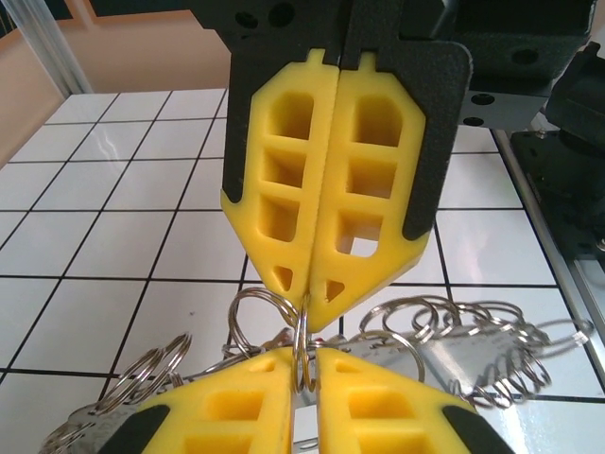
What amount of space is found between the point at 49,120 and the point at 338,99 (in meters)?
0.713

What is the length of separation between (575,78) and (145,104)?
0.600 metres

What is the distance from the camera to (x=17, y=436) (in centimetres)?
29.8

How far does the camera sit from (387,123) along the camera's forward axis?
0.281 feet

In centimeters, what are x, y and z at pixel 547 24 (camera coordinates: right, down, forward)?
(5.9, -4.9, 8.9)

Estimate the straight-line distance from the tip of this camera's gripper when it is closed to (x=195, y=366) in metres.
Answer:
0.262

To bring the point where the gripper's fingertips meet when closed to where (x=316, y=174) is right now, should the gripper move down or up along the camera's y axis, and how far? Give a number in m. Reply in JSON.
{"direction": "up", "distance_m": 0.047}

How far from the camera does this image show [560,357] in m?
0.301

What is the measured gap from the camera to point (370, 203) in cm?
8.4

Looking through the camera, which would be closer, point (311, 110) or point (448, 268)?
point (311, 110)

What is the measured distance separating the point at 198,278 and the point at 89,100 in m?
0.481

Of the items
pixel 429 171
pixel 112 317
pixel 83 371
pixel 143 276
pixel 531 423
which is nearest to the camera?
pixel 429 171

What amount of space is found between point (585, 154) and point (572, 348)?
19.0 cm

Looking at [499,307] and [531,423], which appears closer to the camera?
[531,423]

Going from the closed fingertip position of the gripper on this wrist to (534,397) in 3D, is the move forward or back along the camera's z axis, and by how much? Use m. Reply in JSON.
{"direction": "forward", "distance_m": 0.189}

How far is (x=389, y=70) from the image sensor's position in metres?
0.077

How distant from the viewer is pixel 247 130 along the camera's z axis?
0.293ft

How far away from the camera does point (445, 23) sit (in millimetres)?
74

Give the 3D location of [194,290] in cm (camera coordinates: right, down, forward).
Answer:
(-10.7, 6.2, 37.6)

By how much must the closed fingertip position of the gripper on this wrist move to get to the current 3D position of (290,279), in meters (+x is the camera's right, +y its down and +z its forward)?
(-0.004, -0.021, 0.001)

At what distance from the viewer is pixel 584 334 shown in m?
0.311

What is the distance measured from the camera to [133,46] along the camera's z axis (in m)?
0.666

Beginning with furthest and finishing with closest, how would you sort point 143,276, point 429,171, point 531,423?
point 143,276 → point 531,423 → point 429,171

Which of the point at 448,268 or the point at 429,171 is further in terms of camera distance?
the point at 448,268

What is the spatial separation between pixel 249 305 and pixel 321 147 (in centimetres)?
29.4

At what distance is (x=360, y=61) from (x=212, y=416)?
78 millimetres

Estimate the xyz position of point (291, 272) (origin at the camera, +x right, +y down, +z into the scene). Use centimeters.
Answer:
(-0.2, 1.1, 9.5)
